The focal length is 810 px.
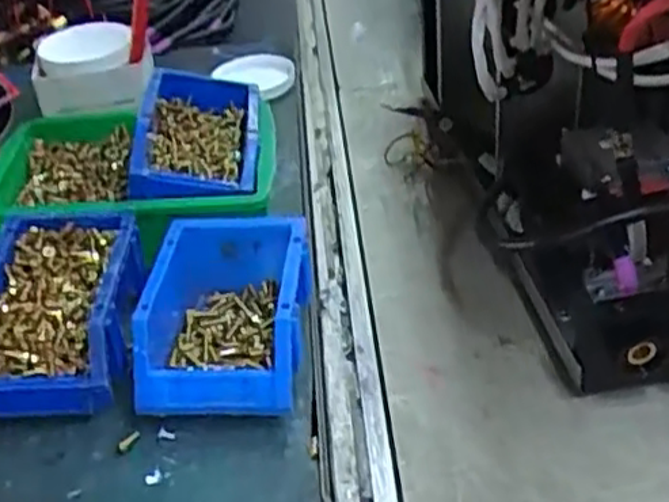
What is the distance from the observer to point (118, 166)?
2.480ft

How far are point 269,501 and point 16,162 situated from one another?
0.422 meters

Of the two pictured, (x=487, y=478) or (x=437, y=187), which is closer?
(x=487, y=478)

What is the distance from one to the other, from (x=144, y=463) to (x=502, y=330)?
0.959 feet

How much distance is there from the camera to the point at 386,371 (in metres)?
0.621

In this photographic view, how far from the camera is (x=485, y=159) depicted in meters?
0.774

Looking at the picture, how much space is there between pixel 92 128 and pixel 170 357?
0.283 m

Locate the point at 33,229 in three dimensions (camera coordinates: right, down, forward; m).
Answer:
(-0.234, -0.016, 0.636)

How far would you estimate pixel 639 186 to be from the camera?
0.595 meters

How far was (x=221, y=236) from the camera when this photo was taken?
24.97 inches

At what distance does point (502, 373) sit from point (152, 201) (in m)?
0.307

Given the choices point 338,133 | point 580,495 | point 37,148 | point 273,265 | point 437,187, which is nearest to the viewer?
point 580,495

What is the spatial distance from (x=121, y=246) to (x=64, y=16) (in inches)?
20.83

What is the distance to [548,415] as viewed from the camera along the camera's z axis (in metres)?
0.578

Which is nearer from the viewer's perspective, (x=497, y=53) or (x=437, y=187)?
(x=497, y=53)

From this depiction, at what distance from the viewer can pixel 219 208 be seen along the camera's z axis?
2.144ft

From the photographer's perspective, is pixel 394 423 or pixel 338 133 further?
pixel 338 133

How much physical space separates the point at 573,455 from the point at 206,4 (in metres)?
0.899

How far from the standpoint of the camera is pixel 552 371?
0.614 meters

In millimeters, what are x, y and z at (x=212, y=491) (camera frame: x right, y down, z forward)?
(-78, 153, 518)

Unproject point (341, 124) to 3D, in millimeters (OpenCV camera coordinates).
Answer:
(9, -161, 1031)

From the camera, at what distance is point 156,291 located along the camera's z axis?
22.96 inches

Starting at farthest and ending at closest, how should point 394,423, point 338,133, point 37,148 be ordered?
1. point 338,133
2. point 37,148
3. point 394,423
